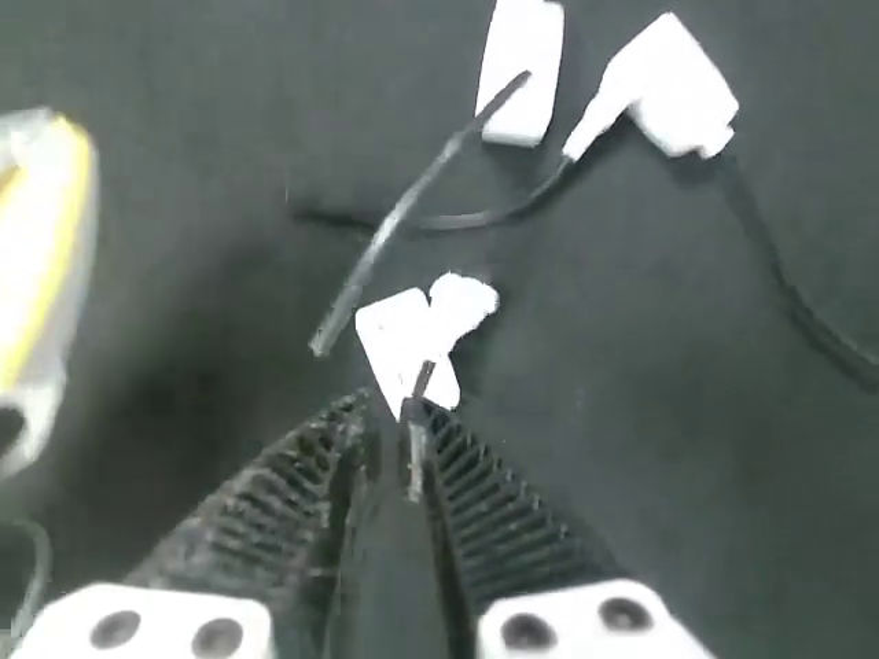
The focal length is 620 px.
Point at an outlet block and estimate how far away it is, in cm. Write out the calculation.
Pixel: (522, 52)
Opposite edges: (481, 65), (558, 77)
Apparent size = sqrt((558 - 481)^2 + (77 - 65)^2) = 78 px
True size: about 3.1 cm
Distance = focal length * true size / apparent size = 620 * 3.1 / 78 = 24.6 cm
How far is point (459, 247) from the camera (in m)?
0.264
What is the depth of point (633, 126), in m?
0.262
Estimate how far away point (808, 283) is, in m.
0.267
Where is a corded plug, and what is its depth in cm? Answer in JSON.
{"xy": [673, 100], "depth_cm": 23.7}
